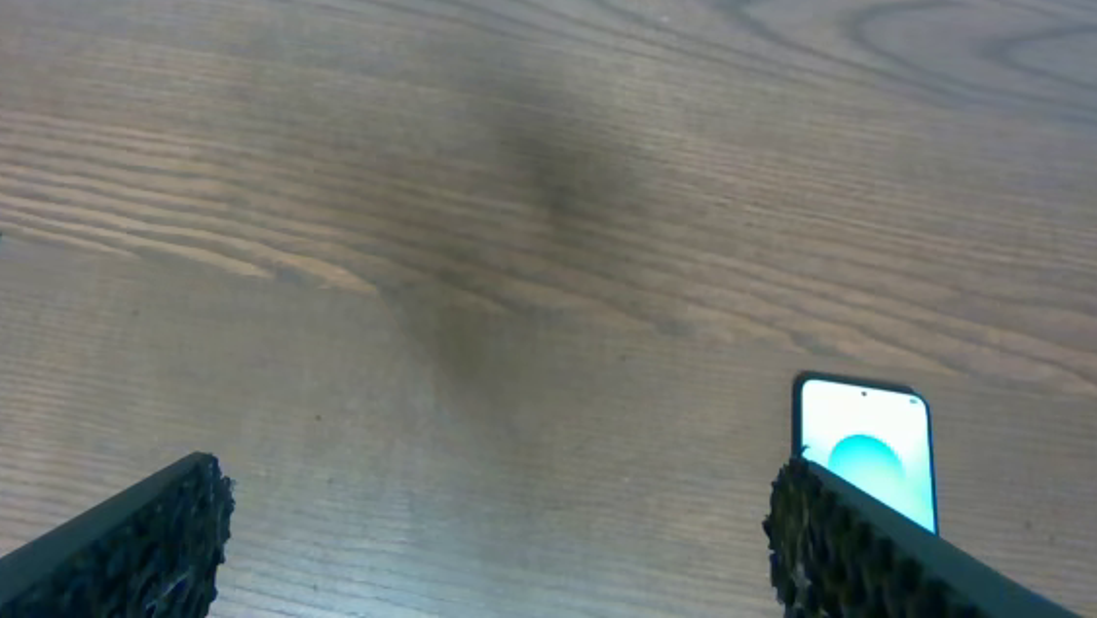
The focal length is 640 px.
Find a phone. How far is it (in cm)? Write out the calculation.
Pixel: (862, 429)
Edge pixels: (793, 387), (932, 466)
Size in pixels = sqrt((932 - 793)^2 + (466 - 387)^2) = 160 px
True size: about 8.4 cm
Depth = focal length * true size / size in pixels = 640 * 8.4 / 160 = 33.6 cm
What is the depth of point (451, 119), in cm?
41.0
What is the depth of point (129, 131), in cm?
39.0
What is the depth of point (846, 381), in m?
0.367
